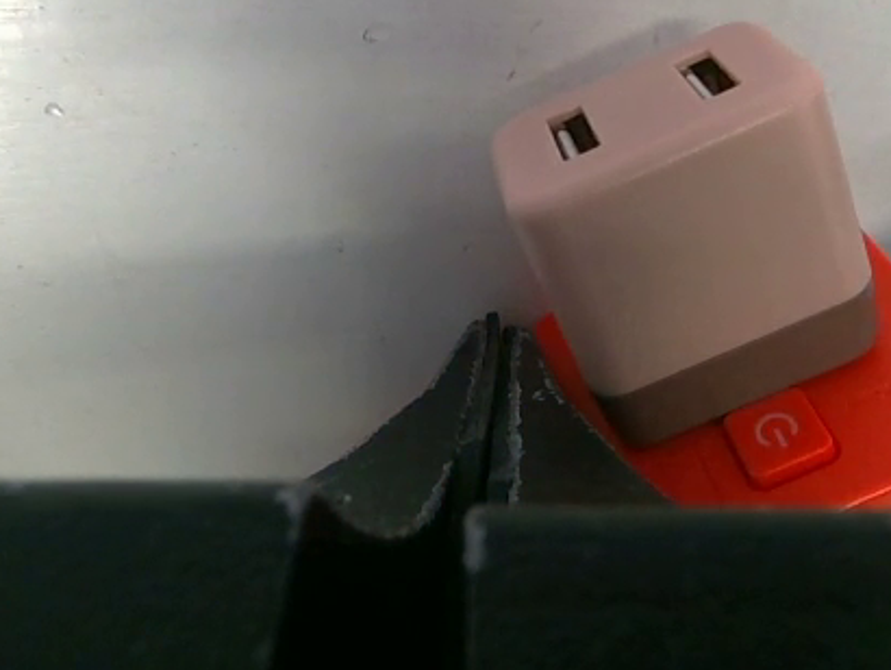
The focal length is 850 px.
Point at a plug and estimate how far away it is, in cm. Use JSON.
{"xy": [679, 196], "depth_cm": 10.1}
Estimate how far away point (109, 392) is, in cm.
13.1
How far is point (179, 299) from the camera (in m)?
0.129
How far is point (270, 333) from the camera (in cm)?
13.7
